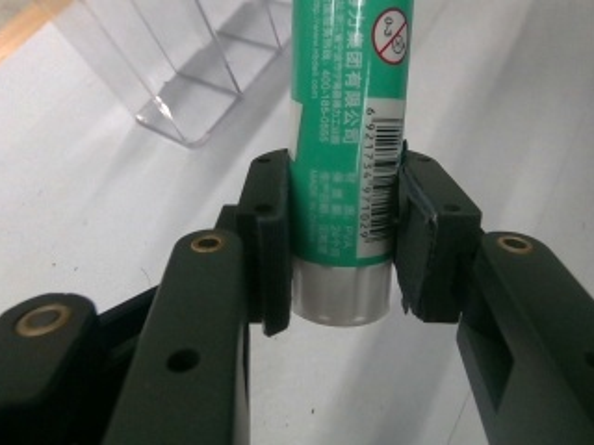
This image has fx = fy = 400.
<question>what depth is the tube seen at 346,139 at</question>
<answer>Close to 0.086 metres.</answer>
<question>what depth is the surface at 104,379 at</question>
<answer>Close to 0.066 metres.</answer>
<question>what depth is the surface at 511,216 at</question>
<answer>Close to 0.165 metres.</answer>
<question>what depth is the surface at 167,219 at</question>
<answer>Close to 0.206 metres.</answer>
